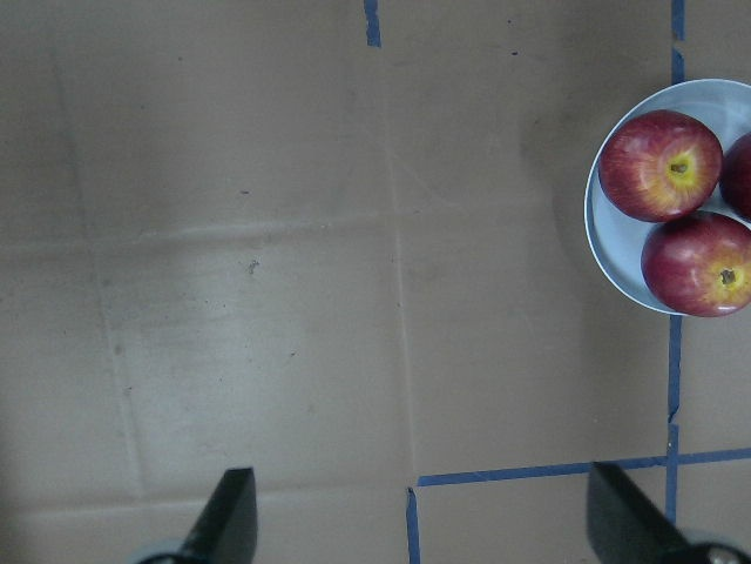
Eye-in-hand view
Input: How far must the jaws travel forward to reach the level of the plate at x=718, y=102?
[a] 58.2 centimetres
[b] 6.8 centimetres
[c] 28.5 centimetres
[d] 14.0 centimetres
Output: [c]
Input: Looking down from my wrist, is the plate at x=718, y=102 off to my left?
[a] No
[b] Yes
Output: [a]
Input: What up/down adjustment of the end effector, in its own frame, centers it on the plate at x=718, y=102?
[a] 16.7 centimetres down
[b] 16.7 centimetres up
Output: [b]
